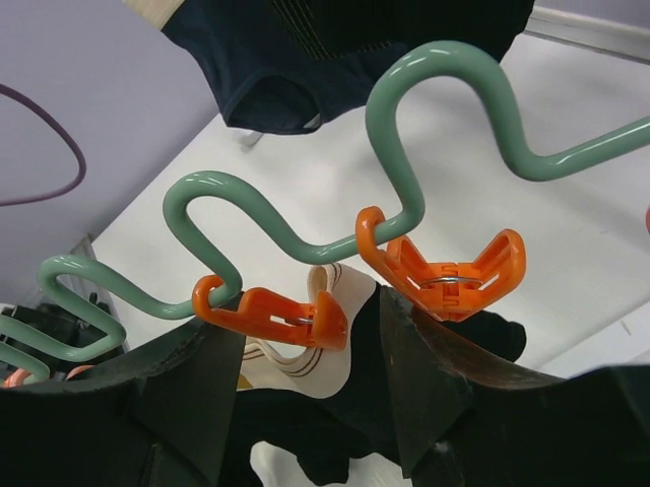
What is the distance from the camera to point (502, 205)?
43.1cm

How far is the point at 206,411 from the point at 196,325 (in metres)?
0.022

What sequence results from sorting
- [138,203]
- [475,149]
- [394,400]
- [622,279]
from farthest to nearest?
1. [138,203]
2. [475,149]
3. [622,279]
4. [394,400]

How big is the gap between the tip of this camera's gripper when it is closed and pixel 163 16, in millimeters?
307

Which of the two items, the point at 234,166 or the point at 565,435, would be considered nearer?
the point at 565,435

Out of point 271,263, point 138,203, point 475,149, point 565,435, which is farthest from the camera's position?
point 138,203

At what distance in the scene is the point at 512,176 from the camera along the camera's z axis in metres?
0.440

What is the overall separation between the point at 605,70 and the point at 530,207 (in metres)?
0.192

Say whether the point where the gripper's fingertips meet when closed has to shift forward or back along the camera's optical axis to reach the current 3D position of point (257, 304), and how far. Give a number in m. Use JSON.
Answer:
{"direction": "back", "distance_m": 0.028}

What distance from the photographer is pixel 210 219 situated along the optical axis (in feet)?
2.065

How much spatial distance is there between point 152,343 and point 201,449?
0.029 m

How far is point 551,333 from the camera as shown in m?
0.355

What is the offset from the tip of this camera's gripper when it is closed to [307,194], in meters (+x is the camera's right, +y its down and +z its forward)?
(-0.023, -0.092, 0.414)

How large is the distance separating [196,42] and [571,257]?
0.393m

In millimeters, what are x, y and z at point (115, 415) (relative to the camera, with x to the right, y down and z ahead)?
(-31, 25, 58)

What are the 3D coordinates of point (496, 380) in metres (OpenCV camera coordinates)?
(0.027, 0.022, 0.065)

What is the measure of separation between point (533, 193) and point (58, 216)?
771 millimetres

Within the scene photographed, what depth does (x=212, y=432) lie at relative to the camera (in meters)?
0.105

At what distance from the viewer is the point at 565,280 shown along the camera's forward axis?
0.370 m

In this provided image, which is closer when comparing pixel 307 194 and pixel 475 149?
pixel 475 149

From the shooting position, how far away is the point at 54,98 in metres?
0.624

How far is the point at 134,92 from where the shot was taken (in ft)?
2.247

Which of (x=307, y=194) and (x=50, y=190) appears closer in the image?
(x=307, y=194)

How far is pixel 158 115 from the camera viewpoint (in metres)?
0.728

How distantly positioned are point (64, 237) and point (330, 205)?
1.801 ft

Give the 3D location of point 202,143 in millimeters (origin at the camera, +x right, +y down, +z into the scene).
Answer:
(-230, -190, 738)

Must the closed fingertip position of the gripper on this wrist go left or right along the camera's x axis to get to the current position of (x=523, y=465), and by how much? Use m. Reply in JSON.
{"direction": "right", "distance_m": 0.030}
